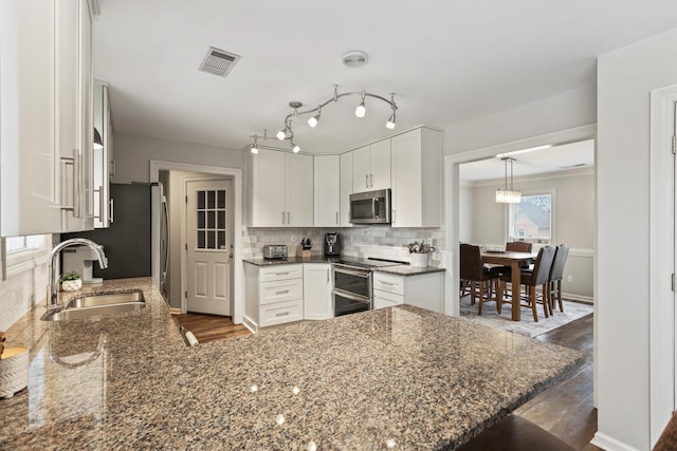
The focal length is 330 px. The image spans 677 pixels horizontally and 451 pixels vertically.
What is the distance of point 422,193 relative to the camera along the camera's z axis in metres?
3.24

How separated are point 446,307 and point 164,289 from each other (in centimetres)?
287

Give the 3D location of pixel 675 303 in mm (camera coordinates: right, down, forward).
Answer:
(1819, 423, 1771)

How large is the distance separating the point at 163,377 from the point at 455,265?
2940 millimetres

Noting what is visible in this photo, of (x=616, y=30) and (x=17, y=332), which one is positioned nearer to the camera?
(x=17, y=332)

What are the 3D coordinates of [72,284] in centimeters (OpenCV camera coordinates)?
(-186, 41, 229)

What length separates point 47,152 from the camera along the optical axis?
637mm

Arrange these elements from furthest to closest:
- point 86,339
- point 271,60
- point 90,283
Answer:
point 90,283, point 271,60, point 86,339

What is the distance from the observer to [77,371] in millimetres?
1011

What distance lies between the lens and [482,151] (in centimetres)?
302

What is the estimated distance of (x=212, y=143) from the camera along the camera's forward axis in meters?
3.92

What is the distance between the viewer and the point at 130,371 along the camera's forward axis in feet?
3.30

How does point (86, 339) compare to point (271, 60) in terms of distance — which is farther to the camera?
point (271, 60)

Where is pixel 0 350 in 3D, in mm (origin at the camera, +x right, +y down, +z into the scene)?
(-907, 335, 880)

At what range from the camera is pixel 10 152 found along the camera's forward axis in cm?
48

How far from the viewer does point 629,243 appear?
1.85 metres

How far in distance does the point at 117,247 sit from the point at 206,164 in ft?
5.15

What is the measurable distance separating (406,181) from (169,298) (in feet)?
13.0

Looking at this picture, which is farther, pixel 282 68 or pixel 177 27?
pixel 282 68

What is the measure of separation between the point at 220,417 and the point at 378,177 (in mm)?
3284

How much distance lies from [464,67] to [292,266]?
284cm

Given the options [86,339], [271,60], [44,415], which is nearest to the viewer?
[44,415]

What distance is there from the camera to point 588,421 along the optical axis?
2.25 meters
